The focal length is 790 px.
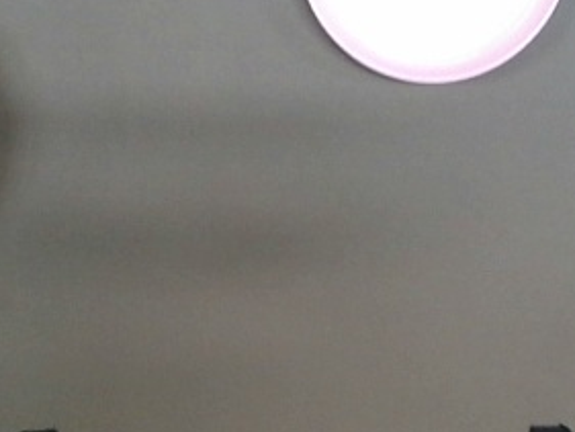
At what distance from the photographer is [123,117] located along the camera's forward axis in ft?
2.087

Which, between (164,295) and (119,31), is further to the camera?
(164,295)

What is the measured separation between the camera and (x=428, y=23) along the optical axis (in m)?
0.575

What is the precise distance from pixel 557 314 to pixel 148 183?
34.7cm

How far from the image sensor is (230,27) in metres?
0.606

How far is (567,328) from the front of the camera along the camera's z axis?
0.636 m

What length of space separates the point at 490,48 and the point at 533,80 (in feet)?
0.156

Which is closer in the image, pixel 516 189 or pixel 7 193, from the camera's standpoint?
pixel 516 189

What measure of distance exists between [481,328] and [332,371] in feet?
0.423

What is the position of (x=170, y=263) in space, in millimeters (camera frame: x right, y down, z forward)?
(-94, 37, 664)

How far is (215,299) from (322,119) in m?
0.175

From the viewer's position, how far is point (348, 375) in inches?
26.42

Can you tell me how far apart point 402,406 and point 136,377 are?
0.226 metres

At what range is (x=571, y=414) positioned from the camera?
0.656 m

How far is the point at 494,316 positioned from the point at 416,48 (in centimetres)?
22.7

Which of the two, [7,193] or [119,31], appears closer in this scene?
[119,31]

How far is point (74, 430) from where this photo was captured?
718mm

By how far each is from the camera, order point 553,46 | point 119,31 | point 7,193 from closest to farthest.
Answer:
point 553,46 < point 119,31 < point 7,193

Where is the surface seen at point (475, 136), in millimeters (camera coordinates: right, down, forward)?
(146, -62, 604)

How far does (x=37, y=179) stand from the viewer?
2.164 feet

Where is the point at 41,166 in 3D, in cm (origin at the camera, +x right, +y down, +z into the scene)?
(-19.8, -4.1, 65.6)

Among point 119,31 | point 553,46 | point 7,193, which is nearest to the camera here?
point 553,46

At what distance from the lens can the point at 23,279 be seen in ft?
2.248
